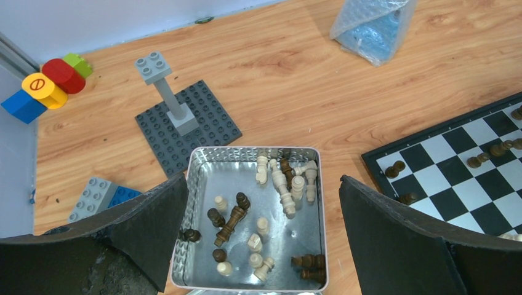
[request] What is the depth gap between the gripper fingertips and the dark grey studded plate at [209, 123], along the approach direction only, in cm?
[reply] 21.5 cm.
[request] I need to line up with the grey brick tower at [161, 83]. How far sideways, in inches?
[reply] Left by 4.9 in.
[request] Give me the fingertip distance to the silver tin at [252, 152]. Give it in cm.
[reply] 21.9 cm.
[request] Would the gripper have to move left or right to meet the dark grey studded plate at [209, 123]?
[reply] Left.
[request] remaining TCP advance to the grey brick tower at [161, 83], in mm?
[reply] 182 mm.
